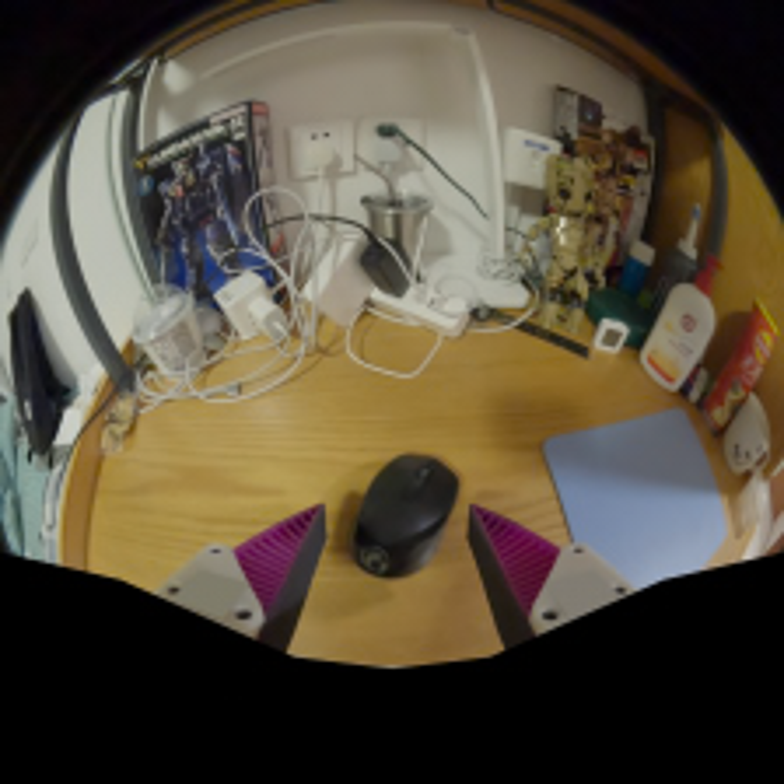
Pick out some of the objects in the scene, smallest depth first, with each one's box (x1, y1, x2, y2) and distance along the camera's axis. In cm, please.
1. black computer mouse: [354, 455, 458, 578]; 18.3 cm
2. white power adapter: [304, 140, 340, 172]; 30.5 cm
3. gold robot figurine: [522, 154, 616, 332]; 30.8 cm
4. white power adapter: [374, 136, 402, 164]; 31.0 cm
5. metal cup: [360, 196, 434, 259]; 32.0 cm
6. white power strip: [371, 287, 469, 336]; 32.1 cm
7. white power adapter: [214, 270, 287, 340]; 33.2 cm
8. white cable: [480, 256, 522, 284]; 39.3 cm

